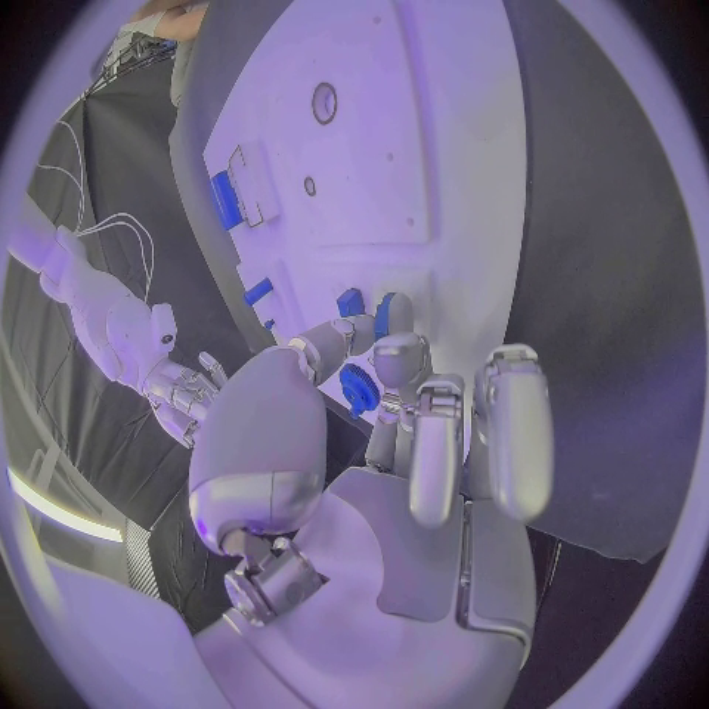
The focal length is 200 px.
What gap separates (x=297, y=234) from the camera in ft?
0.57

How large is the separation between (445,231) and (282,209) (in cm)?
15.2

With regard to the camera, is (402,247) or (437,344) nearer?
(402,247)

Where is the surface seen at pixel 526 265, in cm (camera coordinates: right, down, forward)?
(9.1, -3.9, 8.0)

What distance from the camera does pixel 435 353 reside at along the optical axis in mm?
152

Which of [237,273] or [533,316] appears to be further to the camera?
[237,273]

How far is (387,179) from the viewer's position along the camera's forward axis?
94 mm

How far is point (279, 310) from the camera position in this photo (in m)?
0.27

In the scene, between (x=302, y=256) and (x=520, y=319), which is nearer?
(x=520, y=319)

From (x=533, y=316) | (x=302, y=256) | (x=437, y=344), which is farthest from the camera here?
(x=302, y=256)

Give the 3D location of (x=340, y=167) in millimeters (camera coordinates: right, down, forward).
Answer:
(-10, -97, 106)

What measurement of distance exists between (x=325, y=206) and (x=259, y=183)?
0.276ft

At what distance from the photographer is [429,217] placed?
0.10m

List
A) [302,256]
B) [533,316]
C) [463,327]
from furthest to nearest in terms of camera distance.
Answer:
[302,256] > [463,327] > [533,316]

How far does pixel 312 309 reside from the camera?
0.23m

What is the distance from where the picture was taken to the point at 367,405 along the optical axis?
247 mm

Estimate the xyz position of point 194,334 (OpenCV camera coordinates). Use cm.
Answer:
(-86.0, -9.4, 85.2)

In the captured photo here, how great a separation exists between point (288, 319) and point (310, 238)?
0.409 ft

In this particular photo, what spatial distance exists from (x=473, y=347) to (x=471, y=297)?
0.03m

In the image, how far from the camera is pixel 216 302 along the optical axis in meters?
0.91

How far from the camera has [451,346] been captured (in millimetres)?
137

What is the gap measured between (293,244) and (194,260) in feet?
3.17

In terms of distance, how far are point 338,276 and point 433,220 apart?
0.09 meters
